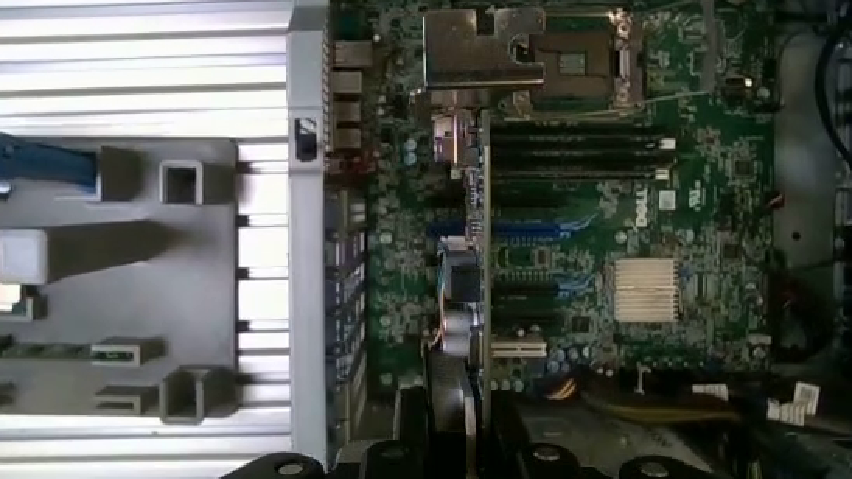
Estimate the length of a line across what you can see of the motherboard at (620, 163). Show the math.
Physical span ≈ 28.9 cm
Opposite edges: (357, 171), (772, 159)
Span in pixels = sqrt((772 - 357)^2 + (171 - 159)^2) = 415 px
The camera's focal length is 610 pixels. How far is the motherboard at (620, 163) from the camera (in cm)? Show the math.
Depth = focal length * physical span / span in pixels = 610 * 28.9 / 415 = 42.5 cm
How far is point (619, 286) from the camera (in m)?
0.421
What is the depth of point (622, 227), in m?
0.426
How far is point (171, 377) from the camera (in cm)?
42.7
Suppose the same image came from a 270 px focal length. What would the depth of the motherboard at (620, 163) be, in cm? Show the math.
Depth = focal length * physical span / span in pixels = 270 * 28.9 / 415 = 18.8 cm
